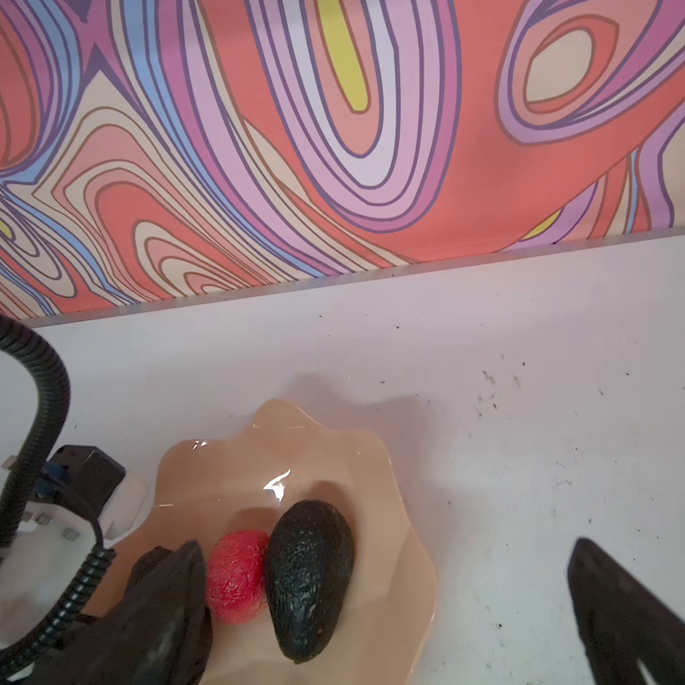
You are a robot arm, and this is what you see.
Q: Would the fruit bowl located at 229,484 sit on the right once the photo is rotated through 180 degrees?
A: yes
Q: Are both of these false from the camera's view: 'the red fruit located at 237,563 is right of the gripper' and 'the gripper is left of the red fruit located at 237,563'?
A: yes
